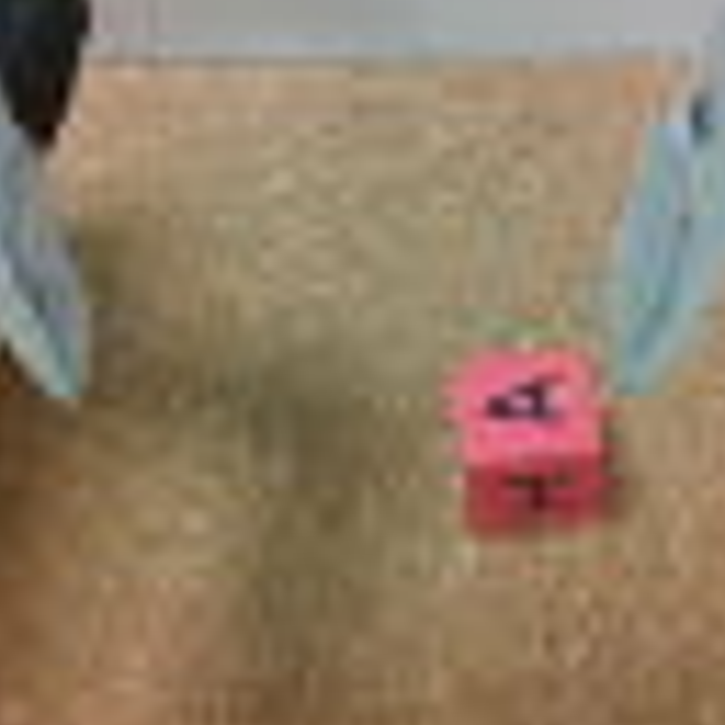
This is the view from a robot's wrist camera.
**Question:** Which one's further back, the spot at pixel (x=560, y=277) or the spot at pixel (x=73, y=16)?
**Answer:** spot at pixel (x=560, y=277)

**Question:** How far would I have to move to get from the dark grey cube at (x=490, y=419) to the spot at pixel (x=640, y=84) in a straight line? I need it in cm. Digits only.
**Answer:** not in view

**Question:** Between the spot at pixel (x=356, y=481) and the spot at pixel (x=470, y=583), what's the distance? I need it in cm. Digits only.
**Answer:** 4.6

